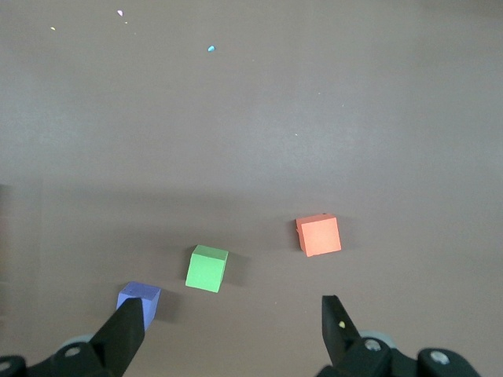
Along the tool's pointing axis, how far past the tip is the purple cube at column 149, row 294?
Roughly 373 millimetres.
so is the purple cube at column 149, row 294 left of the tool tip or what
Yes.
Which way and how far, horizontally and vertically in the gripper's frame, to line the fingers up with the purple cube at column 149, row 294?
175 millimetres to the left, 175 millimetres down.
